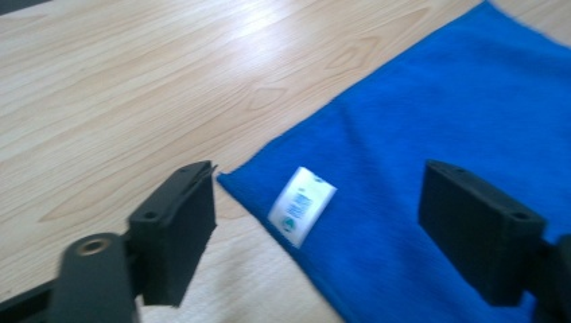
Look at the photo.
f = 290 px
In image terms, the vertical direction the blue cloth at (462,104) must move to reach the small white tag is down.
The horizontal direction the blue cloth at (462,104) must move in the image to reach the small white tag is left.
